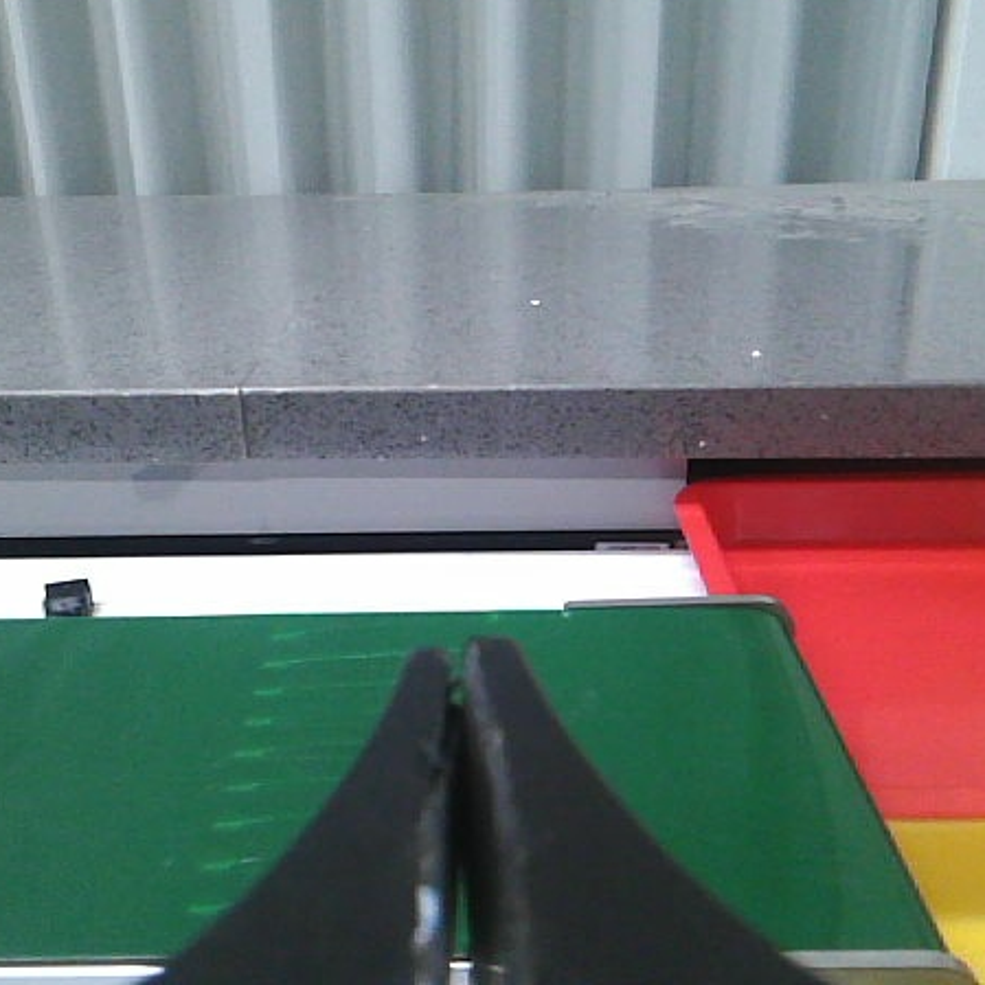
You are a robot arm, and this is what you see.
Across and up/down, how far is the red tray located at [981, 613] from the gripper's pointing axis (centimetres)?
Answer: Right 23.1 cm, down 17.7 cm.
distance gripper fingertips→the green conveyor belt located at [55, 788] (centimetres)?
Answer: Approx. 22.7 cm.
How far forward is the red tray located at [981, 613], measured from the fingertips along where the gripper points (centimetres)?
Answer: Approx. 33.4 cm.
